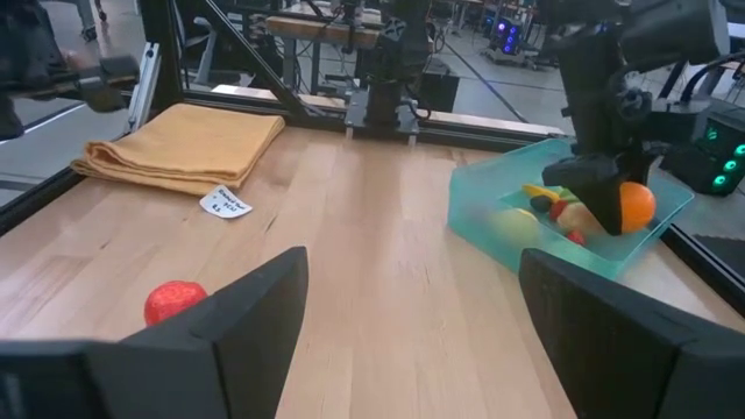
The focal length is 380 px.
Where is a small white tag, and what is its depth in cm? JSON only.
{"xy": [221, 203], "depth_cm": 41.9}
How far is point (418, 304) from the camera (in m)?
0.336
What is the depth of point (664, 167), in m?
2.866
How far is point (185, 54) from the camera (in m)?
0.611
